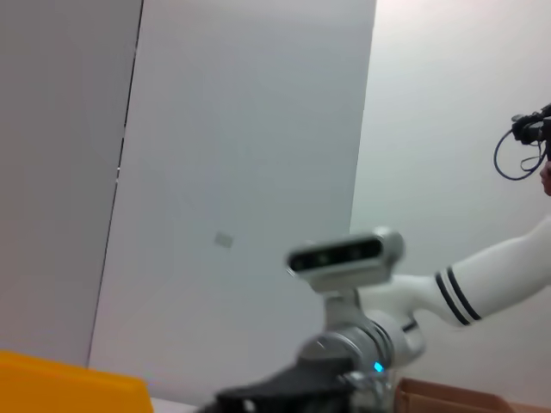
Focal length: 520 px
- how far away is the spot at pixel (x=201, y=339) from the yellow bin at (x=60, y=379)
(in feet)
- 1.3 ft
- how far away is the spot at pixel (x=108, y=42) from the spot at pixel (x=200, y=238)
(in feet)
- 1.1 ft
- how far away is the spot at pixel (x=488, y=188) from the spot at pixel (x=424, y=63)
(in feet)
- 2.4 ft
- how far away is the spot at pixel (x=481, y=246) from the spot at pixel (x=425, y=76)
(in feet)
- 3.1 ft
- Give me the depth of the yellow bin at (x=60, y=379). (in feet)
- 1.6 ft
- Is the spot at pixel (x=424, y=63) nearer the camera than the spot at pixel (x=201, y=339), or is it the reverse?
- the spot at pixel (x=201, y=339)
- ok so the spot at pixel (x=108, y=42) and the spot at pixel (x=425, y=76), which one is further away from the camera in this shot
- the spot at pixel (x=425, y=76)
